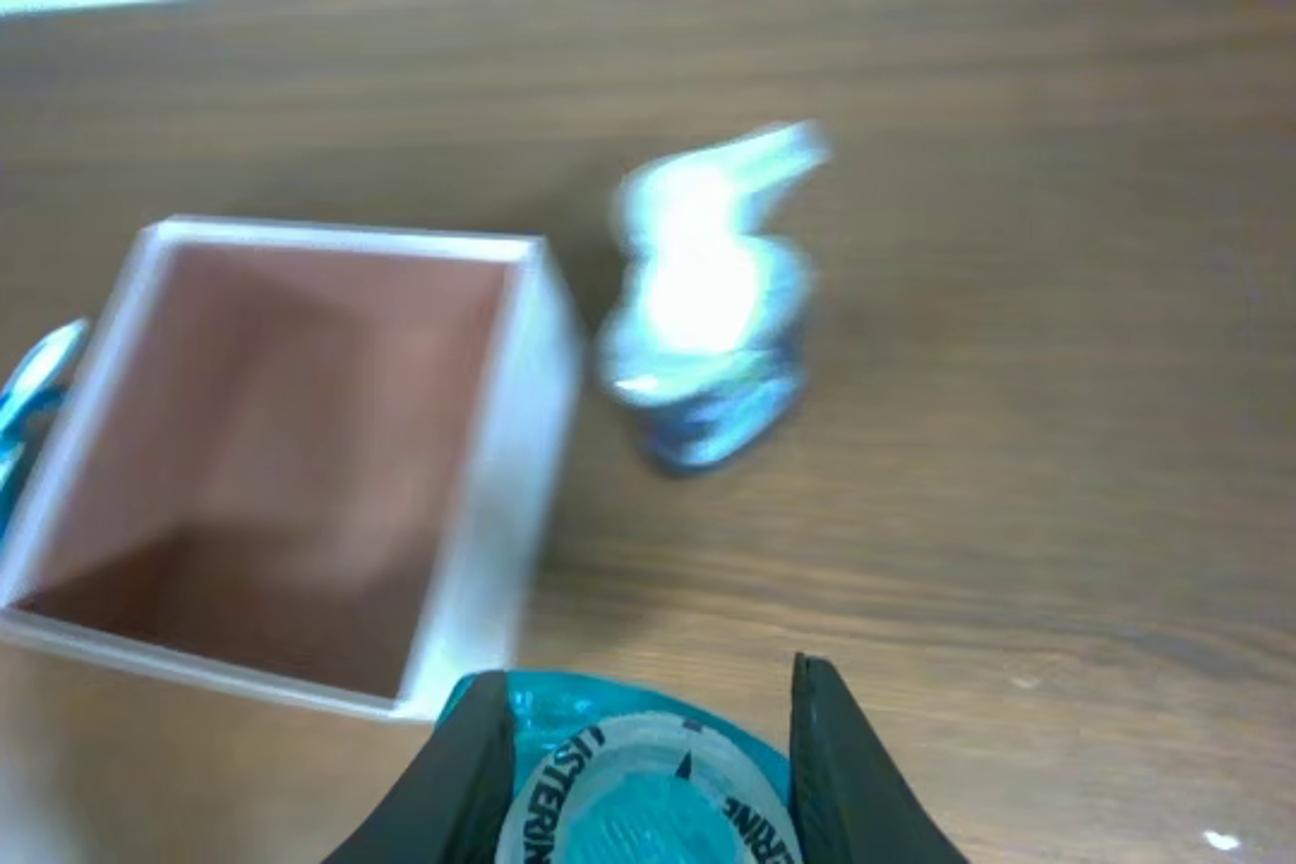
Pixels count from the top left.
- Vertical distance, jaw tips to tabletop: 255 mm.
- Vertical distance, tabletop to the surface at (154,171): 0 mm.
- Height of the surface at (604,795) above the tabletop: 273 mm.
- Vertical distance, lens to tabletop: 354 mm.
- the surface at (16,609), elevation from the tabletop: 85 mm.
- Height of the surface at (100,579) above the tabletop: 48 mm.
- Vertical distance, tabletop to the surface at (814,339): 0 mm.
